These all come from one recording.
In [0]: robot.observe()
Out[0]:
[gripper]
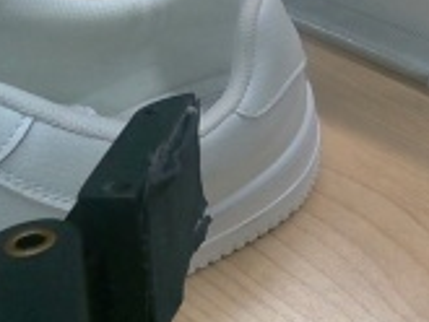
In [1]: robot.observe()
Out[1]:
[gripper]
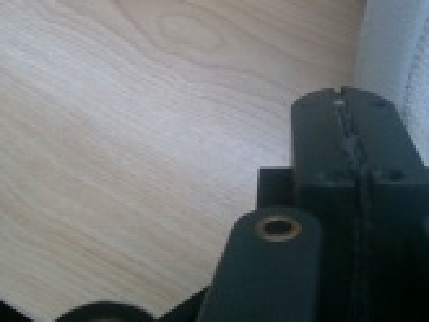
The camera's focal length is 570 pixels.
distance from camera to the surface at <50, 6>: 21 centimetres
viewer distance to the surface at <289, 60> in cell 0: 19 centimetres
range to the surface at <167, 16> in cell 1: 21 centimetres
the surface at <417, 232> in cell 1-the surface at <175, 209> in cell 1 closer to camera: the surface at <417, 232> in cell 1
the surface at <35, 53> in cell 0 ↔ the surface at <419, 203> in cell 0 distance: 16 centimetres
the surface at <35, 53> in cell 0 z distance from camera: 21 centimetres
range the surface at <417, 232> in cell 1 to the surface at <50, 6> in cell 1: 18 centimetres
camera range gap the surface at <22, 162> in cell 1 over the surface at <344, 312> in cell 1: 11 centimetres
